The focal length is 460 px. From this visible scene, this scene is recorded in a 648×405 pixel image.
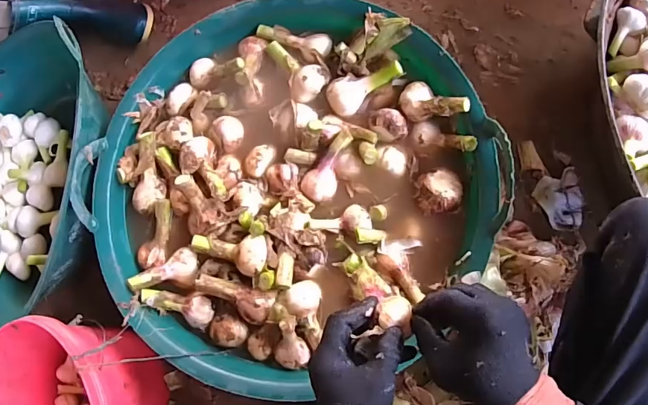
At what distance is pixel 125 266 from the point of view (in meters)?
0.61

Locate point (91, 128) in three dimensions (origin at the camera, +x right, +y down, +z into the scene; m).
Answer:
(-0.361, -0.120, 0.640)

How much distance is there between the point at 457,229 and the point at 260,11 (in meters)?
0.42

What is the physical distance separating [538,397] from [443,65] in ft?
1.36

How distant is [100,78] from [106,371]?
23.99 inches

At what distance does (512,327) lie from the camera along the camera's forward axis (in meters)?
0.31

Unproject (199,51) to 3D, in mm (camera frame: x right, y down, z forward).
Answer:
(-194, -232, 658)

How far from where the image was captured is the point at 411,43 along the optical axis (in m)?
0.58

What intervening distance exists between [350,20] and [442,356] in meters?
0.47

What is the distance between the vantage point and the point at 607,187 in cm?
64.4

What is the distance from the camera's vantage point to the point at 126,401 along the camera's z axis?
0.56m

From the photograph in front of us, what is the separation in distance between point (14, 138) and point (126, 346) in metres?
0.50

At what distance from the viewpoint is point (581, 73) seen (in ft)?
2.34

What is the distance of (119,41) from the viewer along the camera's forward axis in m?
0.84

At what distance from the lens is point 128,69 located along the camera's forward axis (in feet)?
2.78

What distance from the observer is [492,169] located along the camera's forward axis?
519 millimetres

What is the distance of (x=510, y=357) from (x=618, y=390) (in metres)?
0.15

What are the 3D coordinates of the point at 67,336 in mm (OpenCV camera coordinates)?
(-345, 166, 520)
